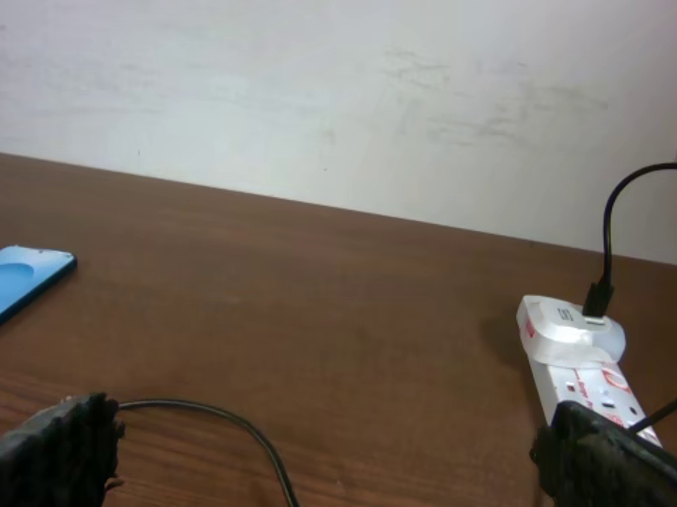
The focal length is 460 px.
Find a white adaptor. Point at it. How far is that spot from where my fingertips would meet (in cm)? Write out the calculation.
Where the fingertips would meet: at (332, 419), depth ≈ 9.5 cm
White adaptor: at (573, 344), depth ≈ 33.6 cm
Ahead = object depth - fingertip depth = 33.6 - 9.5 = 24.1 cm
Right of the fingertips ≈ 17.8 cm
Down from the fingertips ≈ 3.4 cm
Total distance = sqrt(ahead^2 + right^2 + down^2) = sqrt(24.1^2 + 17.8^2 + 3.4^2) = 30.2 cm
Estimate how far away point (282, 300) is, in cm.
42.8
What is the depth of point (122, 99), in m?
0.613
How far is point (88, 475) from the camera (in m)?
0.086
